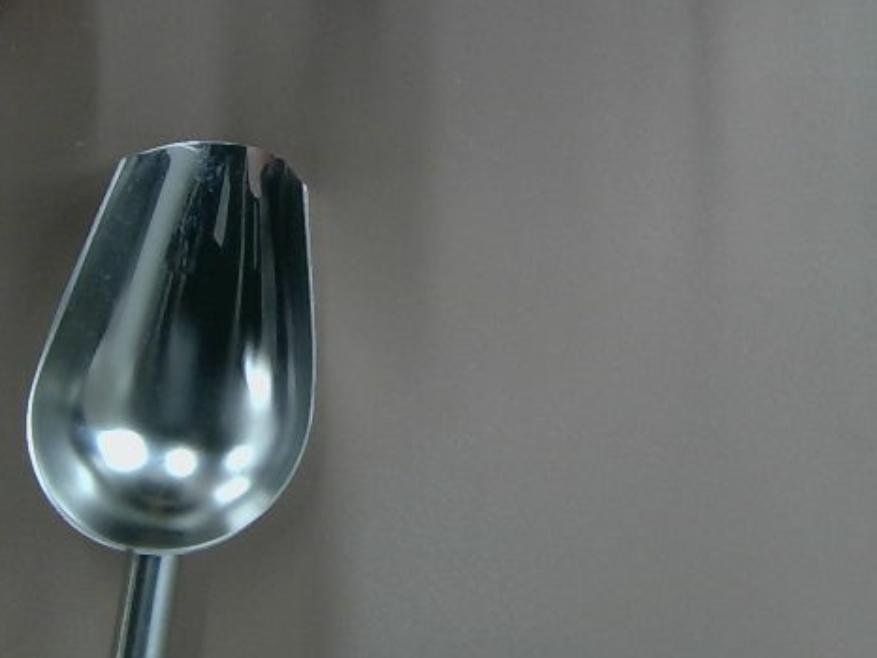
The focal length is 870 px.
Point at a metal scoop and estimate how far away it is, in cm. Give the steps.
Pixel: (172, 388)
Edge pixels: (123, 550), (257, 148)
Size in the image = √((257 - 123)² + (550 - 148)²) = 424 px
Real size ≈ 14.8 cm
Distance = focal length × real size / size in the image = 870 × 14.8 / 424 = 30.4 cm
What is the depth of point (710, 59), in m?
0.35
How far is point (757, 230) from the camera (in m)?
0.35
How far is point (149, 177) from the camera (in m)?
0.32
